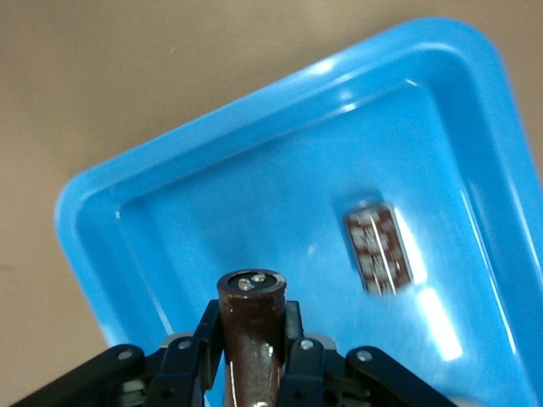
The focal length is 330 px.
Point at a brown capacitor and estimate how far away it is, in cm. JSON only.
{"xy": [251, 298], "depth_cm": 12.5}
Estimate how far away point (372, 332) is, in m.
0.216
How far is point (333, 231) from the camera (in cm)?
20.8
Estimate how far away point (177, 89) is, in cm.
20.8
